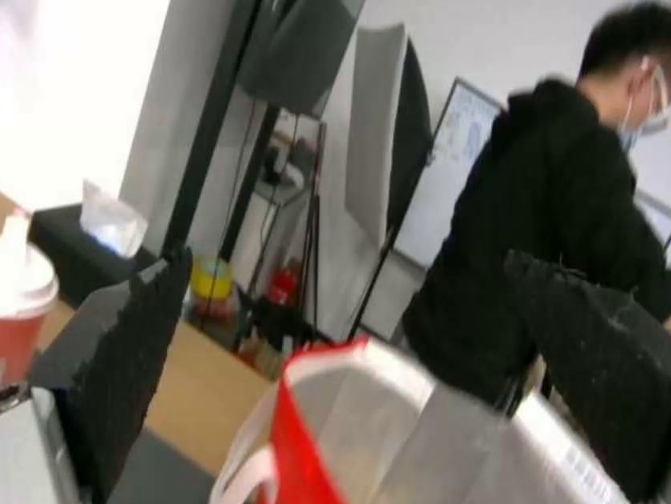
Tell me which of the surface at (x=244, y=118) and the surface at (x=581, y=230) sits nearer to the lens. surface at (x=581, y=230)
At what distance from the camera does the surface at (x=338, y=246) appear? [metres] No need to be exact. 3.1
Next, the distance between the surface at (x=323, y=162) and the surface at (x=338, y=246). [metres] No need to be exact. 0.5
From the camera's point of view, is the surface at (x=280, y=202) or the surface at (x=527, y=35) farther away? surface at (x=527, y=35)
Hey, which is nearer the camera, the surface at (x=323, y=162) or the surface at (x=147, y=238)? surface at (x=147, y=238)
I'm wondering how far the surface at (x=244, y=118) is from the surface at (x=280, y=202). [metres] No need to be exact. 0.7
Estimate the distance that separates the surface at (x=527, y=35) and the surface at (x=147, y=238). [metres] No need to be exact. 2.6
